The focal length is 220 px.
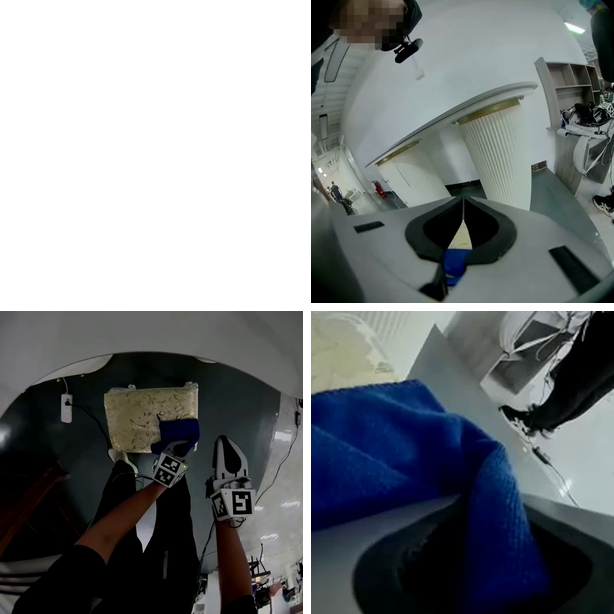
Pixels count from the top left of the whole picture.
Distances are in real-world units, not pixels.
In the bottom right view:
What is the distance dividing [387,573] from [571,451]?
179.6 cm

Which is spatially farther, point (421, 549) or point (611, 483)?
point (611, 483)

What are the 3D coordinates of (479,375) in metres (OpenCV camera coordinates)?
(0.078, -0.413, 0.999)

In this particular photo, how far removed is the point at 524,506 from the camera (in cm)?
9.8

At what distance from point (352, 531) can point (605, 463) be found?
2.213 meters

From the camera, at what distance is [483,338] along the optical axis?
2.960 feet

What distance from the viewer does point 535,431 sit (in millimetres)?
1354

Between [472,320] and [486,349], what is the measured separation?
18.3 centimetres

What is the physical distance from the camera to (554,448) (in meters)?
1.537

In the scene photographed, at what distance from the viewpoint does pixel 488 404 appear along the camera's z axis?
34.66 inches

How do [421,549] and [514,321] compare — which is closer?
[421,549]

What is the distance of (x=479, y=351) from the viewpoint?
946 mm

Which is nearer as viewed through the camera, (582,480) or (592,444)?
(582,480)

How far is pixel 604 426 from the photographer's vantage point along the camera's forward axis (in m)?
2.156

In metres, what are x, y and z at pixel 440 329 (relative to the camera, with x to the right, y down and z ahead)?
(-0.137, -0.706, 1.033)

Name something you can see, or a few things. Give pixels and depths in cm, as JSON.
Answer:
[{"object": "blue cloth", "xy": [339, 478], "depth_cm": 11.2}]

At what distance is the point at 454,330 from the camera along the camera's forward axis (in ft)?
3.281

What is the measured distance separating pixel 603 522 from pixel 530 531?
0.095 ft
